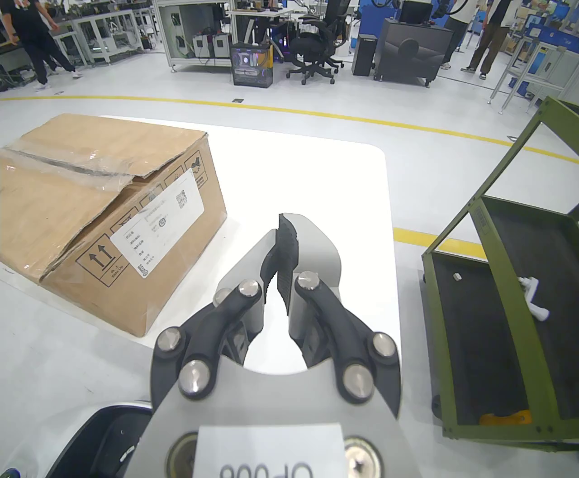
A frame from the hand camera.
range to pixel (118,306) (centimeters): 23
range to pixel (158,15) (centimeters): 273
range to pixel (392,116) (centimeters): 228
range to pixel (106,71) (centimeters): 340
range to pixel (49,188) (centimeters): 22
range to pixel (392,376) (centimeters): 6
